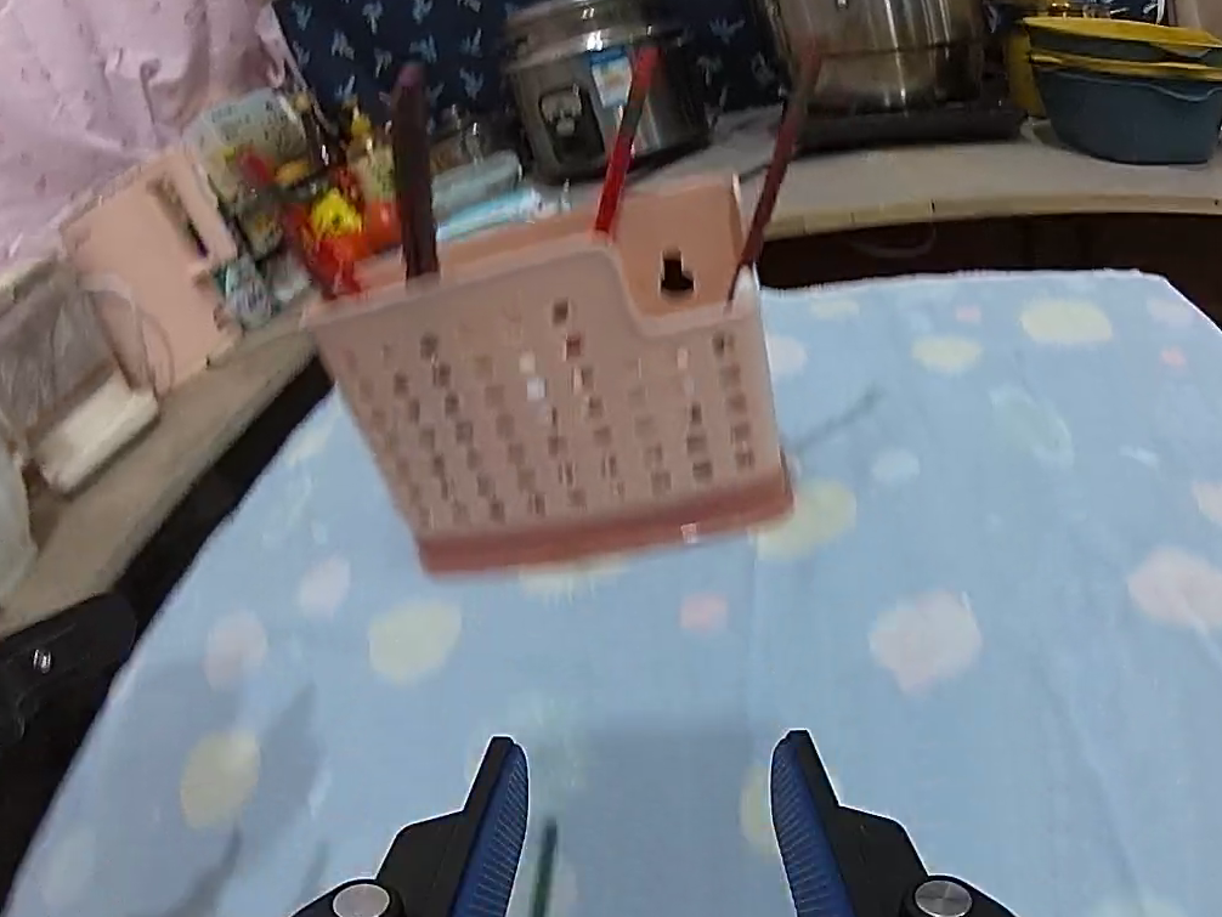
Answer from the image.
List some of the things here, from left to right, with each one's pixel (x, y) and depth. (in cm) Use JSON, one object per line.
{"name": "red chopstick", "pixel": [409, 123], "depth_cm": 20.0}
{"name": "pink plastic basket", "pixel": [559, 389], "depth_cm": 29.1}

